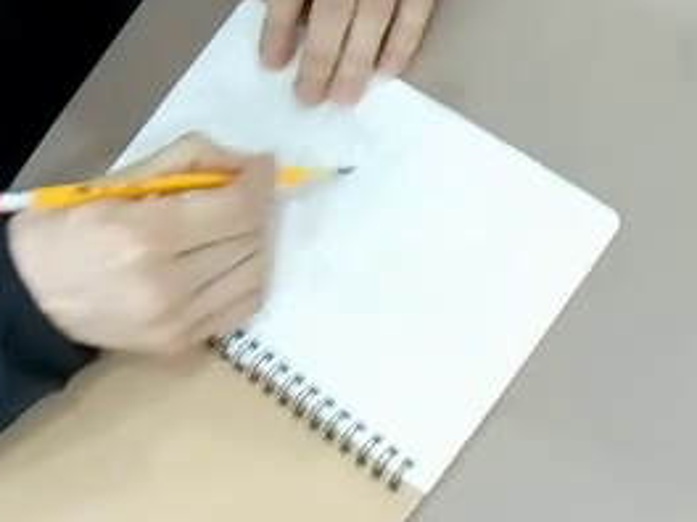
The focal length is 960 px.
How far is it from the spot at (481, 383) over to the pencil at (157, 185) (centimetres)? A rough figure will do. about 15 cm
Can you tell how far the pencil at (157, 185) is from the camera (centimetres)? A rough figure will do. about 37 cm
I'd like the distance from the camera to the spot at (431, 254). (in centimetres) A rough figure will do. about 40 cm
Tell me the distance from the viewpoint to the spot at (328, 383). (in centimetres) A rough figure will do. about 40 cm
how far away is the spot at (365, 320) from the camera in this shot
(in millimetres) about 400 mm
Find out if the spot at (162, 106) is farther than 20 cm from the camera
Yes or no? yes
